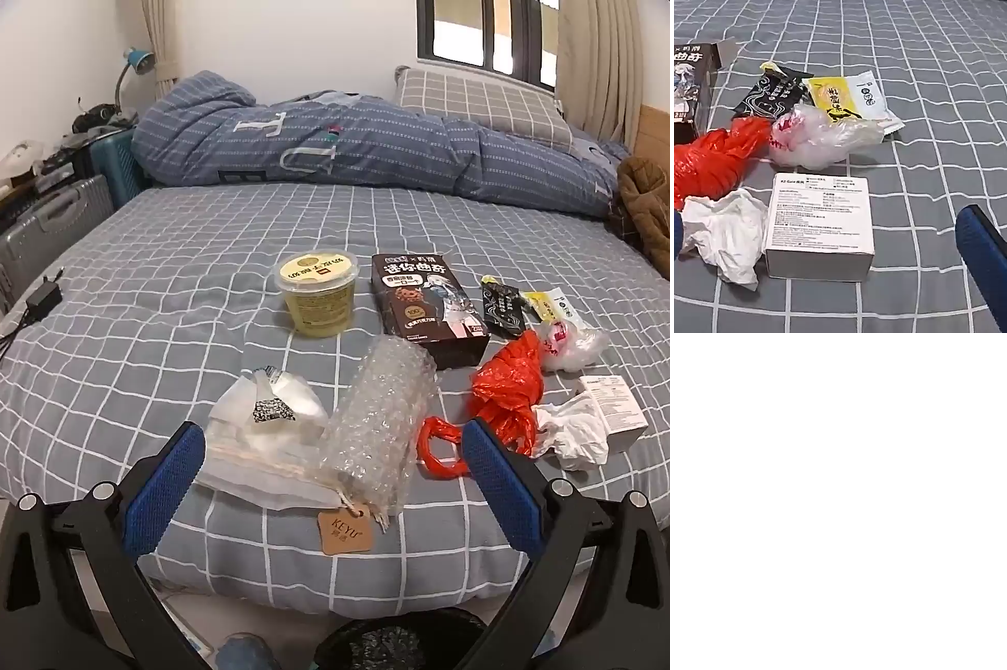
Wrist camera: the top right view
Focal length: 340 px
How wide is the white box at [821, 226], so I know how far to open the claw? Report lengths in cm. Answer: 7.2
